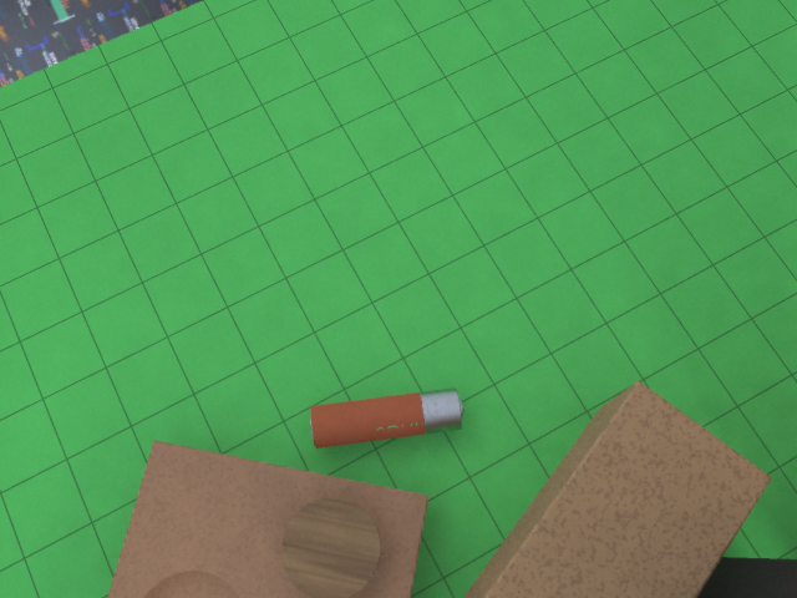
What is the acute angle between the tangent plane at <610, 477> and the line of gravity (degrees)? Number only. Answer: 90
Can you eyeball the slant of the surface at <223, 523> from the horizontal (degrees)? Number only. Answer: 0
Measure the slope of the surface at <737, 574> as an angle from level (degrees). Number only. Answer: 90
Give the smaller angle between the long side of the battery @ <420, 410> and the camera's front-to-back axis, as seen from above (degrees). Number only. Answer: 83
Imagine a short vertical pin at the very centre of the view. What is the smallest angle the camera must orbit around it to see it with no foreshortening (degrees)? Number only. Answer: 72
